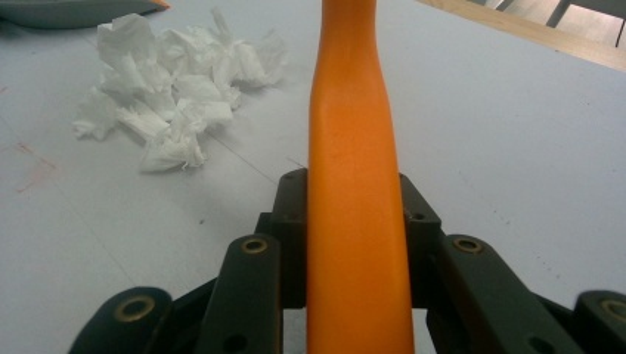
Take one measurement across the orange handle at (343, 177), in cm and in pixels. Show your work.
True size: about 2.2 cm
Opposite edges: (309, 177), (397, 177)
Size in pixels = 397 - 309 = 88 px
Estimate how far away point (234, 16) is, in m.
0.337
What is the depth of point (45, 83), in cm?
25.8
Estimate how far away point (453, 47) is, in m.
0.310
